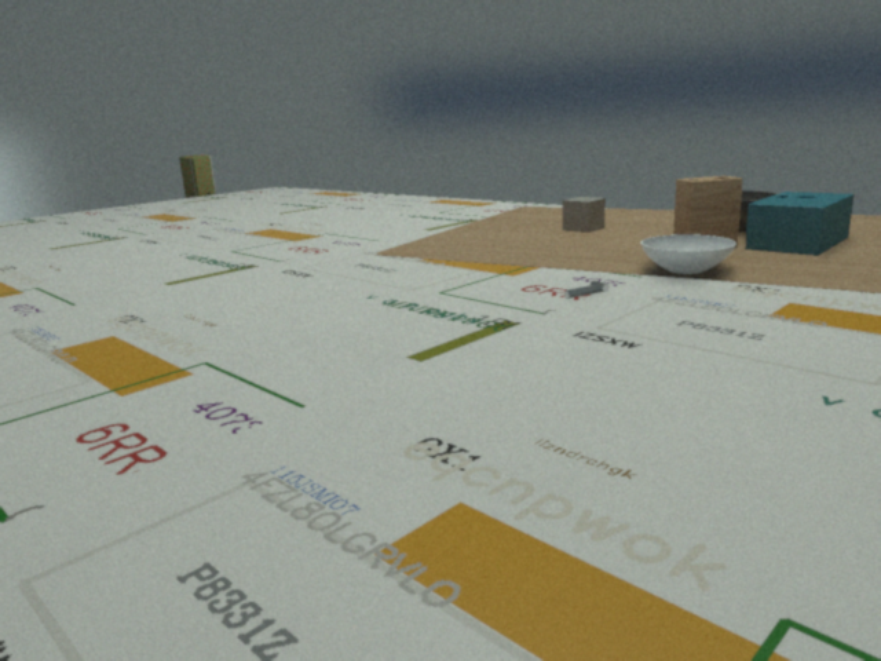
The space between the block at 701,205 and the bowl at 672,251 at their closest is 4.5 cm.
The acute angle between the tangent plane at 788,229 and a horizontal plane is 90°.
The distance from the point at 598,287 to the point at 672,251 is 8.8 cm.
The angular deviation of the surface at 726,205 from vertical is 0°.
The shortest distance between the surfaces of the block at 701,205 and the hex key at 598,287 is 18.8 cm.
